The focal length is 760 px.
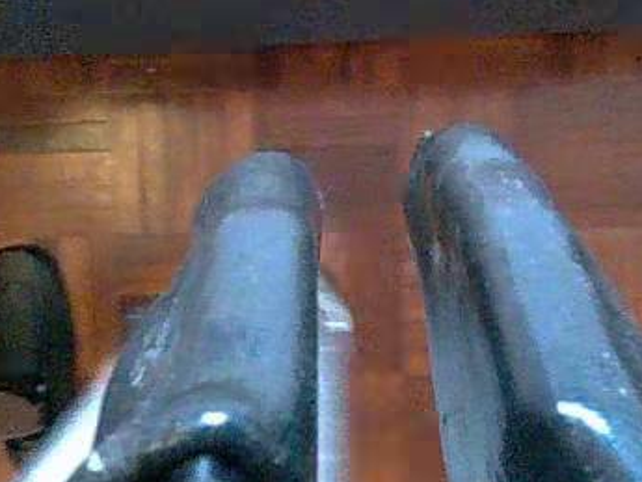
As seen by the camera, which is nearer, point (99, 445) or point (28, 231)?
point (99, 445)

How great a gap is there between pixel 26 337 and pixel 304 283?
654 millimetres

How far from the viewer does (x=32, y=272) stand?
0.673 m

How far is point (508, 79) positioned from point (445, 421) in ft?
2.164

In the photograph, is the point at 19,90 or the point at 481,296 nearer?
the point at 481,296

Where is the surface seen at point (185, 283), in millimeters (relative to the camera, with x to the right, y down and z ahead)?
(-12, 4, 66)

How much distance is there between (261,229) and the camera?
69 millimetres

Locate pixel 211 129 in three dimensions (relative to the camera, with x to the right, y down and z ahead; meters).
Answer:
(-0.101, -0.104, 0.696)

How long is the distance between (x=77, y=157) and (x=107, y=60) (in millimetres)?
92

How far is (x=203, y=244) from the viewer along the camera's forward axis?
0.070 meters

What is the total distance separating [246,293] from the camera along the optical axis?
6.2cm

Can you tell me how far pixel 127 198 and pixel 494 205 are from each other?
65.6cm

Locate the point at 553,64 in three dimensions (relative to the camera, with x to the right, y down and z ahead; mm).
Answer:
(217, -165, 685)

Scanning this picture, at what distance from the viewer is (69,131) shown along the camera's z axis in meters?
0.691

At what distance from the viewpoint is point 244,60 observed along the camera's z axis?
0.685 metres

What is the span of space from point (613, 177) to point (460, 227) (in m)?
0.676

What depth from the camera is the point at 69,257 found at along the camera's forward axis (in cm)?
70.1

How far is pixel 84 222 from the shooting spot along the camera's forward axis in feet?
2.292

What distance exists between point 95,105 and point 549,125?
16.59 inches

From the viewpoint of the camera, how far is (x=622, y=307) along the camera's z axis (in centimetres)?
6.4
